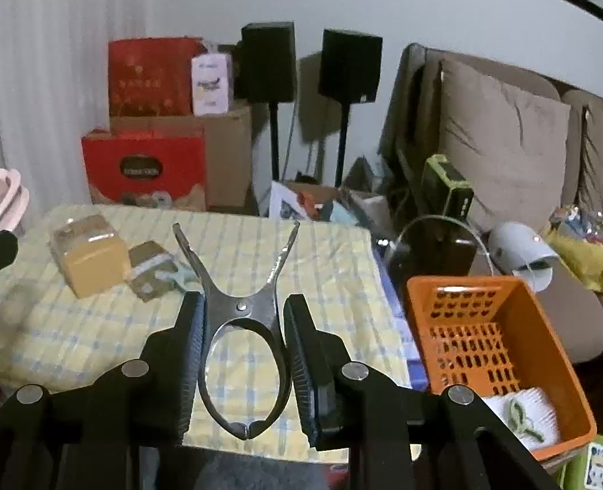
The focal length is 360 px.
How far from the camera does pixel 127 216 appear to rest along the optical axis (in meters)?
0.570

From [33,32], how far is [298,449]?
74.7 centimetres

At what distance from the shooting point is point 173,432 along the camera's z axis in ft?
0.210

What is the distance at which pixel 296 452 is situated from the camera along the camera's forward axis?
0.278 metres

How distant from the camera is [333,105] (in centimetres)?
121.2

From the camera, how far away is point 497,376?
47.2 cm

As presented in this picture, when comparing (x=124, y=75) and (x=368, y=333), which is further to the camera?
(x=124, y=75)

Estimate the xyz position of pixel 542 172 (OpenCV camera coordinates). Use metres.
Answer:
(0.808, -0.208, 0.958)

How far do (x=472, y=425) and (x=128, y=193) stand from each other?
91.4 cm

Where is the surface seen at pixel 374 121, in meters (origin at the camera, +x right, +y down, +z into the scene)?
(0.283, -0.448, 1.245)

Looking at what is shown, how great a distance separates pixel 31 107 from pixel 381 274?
2.218 feet

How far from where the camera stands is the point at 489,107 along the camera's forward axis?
3.049 ft

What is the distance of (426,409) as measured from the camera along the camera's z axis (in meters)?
0.075

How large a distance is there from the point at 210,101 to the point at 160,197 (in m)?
0.286

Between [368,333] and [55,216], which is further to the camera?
[55,216]

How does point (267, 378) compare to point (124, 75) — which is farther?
point (124, 75)

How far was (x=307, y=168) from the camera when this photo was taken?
134.3 centimetres
